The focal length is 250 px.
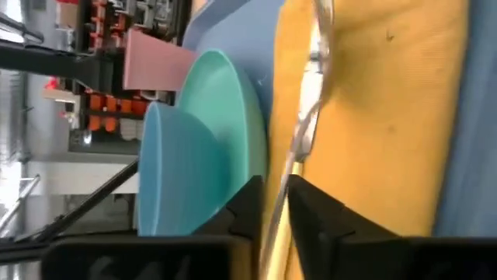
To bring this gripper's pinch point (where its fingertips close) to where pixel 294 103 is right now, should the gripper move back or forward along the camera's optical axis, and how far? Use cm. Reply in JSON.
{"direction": "forward", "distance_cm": 6.6}

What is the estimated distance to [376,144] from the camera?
0.119m

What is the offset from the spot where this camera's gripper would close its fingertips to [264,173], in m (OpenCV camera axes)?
(0.001, 0.005, 0.077)

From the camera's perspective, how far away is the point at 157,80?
346mm

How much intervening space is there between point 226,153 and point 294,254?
118 millimetres

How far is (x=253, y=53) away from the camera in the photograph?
0.825 feet

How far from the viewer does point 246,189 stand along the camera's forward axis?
0.088 m

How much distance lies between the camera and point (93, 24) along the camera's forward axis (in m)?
1.739

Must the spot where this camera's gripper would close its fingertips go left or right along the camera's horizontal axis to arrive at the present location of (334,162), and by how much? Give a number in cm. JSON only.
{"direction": "right", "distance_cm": 3.7}

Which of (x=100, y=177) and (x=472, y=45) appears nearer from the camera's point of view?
(x=472, y=45)

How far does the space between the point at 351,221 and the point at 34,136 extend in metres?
5.764

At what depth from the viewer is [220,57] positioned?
0.839 feet

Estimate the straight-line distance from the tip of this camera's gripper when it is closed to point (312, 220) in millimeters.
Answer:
37

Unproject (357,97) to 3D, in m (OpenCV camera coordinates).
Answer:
(0.056, -0.023, 0.130)

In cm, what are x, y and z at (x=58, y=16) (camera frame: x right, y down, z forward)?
(-127.4, -83.2, 165.8)

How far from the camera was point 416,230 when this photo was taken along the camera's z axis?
3.95 inches

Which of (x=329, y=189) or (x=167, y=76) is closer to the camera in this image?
(x=329, y=189)

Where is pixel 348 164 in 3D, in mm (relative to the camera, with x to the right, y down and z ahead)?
(52, 12, 133)

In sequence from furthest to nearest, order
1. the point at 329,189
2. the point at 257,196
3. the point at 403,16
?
the point at 329,189 → the point at 403,16 → the point at 257,196

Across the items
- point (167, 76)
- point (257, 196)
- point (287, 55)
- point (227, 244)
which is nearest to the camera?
point (227, 244)

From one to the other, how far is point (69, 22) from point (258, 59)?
2031mm

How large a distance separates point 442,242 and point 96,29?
219.6 cm

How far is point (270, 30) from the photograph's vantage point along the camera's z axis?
0.226m

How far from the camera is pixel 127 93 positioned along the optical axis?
1.638 feet

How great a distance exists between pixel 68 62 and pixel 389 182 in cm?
52.4

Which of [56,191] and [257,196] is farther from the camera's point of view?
[56,191]

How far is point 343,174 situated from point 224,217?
0.089 m
